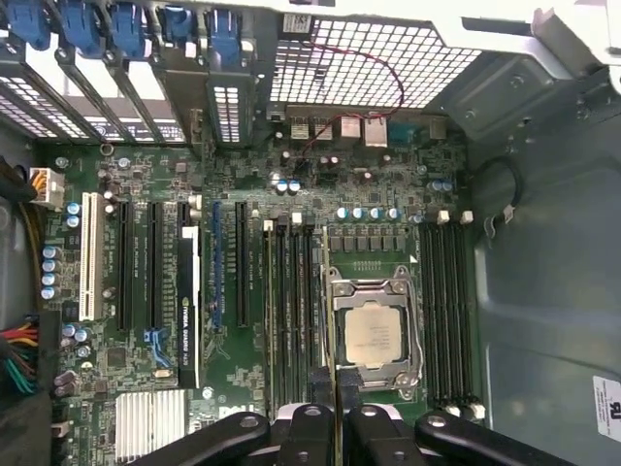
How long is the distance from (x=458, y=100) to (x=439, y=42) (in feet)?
0.213

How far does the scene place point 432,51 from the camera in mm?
203

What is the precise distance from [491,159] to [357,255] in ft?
0.395

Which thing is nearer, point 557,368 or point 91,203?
point 557,368

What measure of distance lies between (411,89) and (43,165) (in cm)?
25.7

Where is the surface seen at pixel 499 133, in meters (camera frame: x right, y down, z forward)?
(0.126, -0.070, 0.253)

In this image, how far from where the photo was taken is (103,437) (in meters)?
0.258

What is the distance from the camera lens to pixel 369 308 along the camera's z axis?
0.291 meters

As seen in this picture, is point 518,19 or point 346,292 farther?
point 346,292

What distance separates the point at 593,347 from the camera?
0.209 m

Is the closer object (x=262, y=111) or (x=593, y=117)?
(x=593, y=117)

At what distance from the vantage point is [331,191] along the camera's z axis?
0.300m

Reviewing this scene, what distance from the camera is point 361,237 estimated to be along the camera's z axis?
0.296 meters

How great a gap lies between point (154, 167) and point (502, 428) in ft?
1.065

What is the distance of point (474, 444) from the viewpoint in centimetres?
9.8

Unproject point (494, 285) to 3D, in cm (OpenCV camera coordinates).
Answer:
(14.4, 3.7, 29.8)

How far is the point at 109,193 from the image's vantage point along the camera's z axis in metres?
0.263

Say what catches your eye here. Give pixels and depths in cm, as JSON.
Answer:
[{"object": "motherboard", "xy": [253, 155], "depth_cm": 29.4}, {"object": "CPU socket", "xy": [376, 335], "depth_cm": 28.7}]
